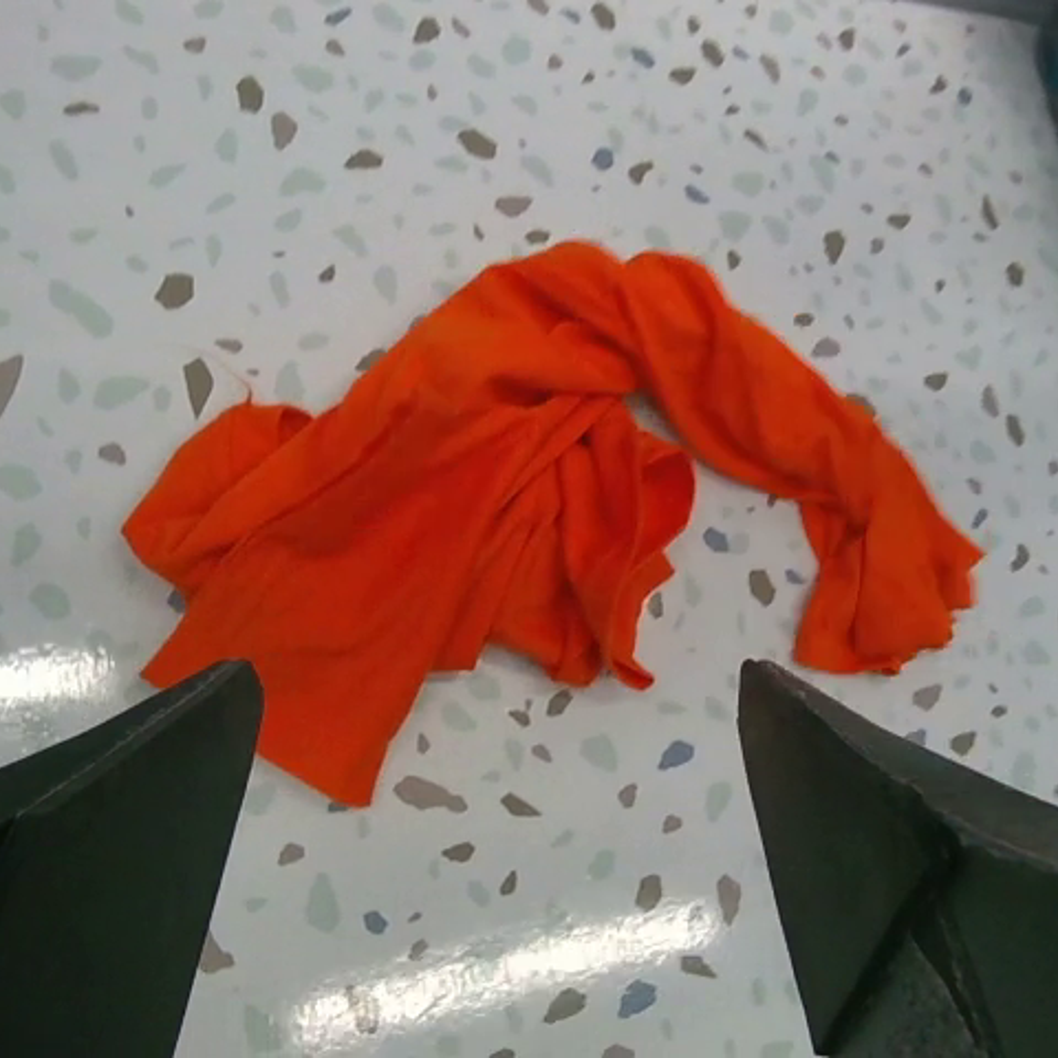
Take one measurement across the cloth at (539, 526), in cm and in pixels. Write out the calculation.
True size ≈ 18.3 cm
Edge pixels: (478, 279), (579, 683)
Apparent size = √((579 - 478)² + (683 - 279)²) = 416 px
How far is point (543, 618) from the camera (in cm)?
36.1
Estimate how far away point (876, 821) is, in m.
0.090
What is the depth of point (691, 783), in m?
0.391
